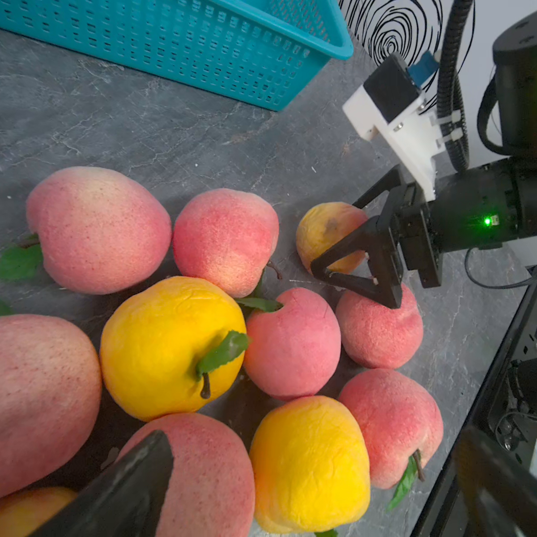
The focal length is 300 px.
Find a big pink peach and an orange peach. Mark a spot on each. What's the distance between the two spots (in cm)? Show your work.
Big pink peach: pixel (295, 336), depth ≈ 19.3 cm
Orange peach: pixel (226, 224), depth ≈ 19.8 cm
Offset across the image ≈ 8.2 cm
Depth offset = 19.8 - 19.3 = 0.5 cm
Total distance = √(offset across the image² + depth offset²) = √(8.2² + 0.5²) = 8.2 cm
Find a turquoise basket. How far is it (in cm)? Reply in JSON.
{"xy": [247, 51], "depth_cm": 29.3}
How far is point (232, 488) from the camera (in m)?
0.142
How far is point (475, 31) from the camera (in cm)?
53.5
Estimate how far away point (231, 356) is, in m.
0.153
